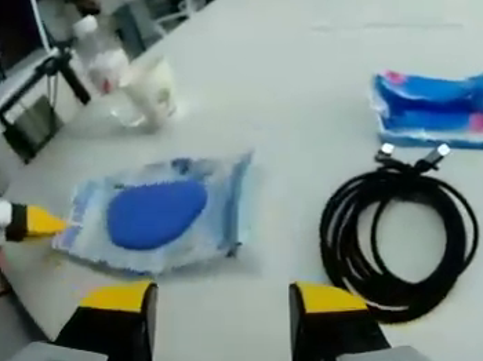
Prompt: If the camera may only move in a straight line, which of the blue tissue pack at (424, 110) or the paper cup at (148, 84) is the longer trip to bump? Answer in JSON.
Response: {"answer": "the paper cup"}

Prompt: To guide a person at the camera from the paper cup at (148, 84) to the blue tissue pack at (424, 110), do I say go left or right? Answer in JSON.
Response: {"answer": "right"}

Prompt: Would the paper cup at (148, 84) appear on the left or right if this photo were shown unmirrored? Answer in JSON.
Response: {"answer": "left"}

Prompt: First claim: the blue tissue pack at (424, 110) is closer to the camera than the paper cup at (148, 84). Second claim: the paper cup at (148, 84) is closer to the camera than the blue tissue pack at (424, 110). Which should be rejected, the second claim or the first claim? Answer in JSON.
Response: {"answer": "the second claim"}

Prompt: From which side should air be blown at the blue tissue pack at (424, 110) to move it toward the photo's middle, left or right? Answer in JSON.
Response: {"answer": "right"}

